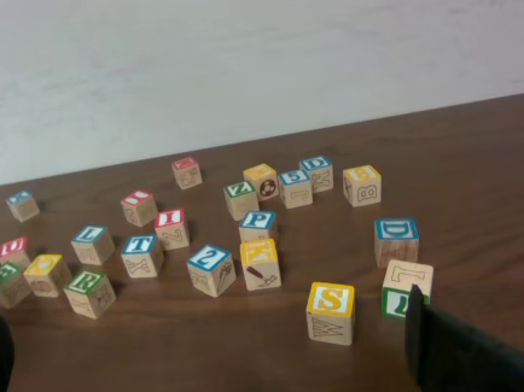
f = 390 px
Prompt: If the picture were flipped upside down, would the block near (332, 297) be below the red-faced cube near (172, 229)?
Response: no

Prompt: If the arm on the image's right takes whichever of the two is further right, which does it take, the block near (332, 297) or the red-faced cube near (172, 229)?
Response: the block

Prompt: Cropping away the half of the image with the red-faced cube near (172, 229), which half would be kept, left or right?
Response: right

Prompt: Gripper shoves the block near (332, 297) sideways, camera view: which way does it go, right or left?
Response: right

